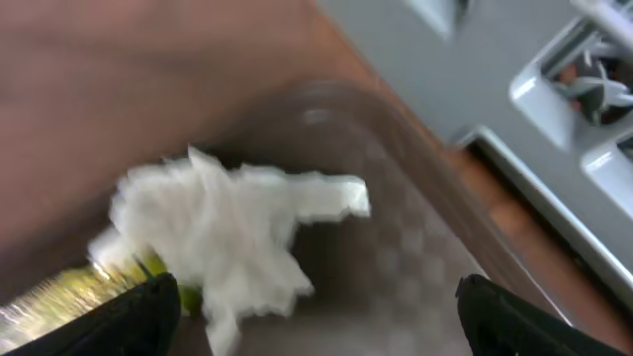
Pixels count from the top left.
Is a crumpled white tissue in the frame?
Yep.
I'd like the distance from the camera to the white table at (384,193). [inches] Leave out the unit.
No white table visible.
